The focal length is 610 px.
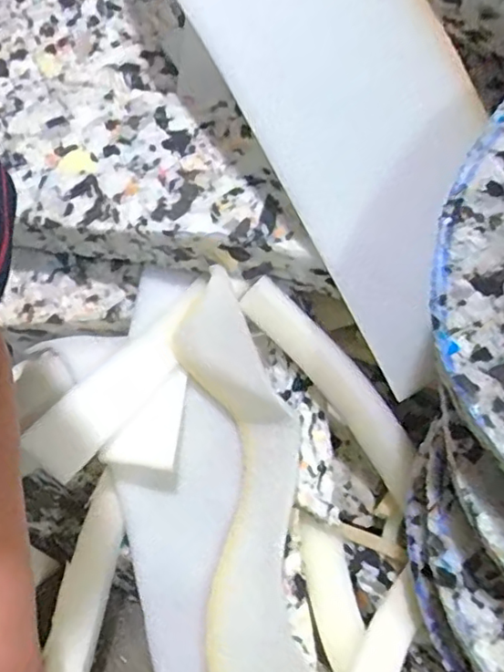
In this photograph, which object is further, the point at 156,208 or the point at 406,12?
the point at 156,208

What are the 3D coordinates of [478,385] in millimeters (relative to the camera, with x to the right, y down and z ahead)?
(108, 24, 293)

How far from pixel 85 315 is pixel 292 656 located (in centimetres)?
30.5

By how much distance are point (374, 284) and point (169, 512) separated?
227mm

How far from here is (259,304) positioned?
434mm

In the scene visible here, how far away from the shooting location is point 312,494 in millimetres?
423

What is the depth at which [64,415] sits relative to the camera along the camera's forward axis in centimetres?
43.0

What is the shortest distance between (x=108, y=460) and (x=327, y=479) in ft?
0.52

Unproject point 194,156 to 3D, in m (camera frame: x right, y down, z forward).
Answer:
(-0.046, -0.141, 0.491)

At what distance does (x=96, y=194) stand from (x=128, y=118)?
75 mm

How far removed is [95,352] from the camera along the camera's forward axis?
0.48 meters

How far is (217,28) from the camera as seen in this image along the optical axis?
23.40 inches

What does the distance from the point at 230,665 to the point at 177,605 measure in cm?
5.1

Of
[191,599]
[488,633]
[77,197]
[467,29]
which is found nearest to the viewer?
[488,633]

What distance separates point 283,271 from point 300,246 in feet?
0.10

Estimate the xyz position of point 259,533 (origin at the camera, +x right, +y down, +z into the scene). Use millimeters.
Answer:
(5, 129, 388)

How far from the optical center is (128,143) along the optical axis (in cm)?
50.1

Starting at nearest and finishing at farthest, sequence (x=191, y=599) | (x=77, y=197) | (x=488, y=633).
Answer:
(x=488, y=633), (x=191, y=599), (x=77, y=197)

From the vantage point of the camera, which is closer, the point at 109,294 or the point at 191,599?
the point at 191,599

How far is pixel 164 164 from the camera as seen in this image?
48.9cm

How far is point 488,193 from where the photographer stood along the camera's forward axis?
324mm

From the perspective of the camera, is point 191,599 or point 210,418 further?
point 210,418

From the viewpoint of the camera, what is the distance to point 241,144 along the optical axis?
486 mm
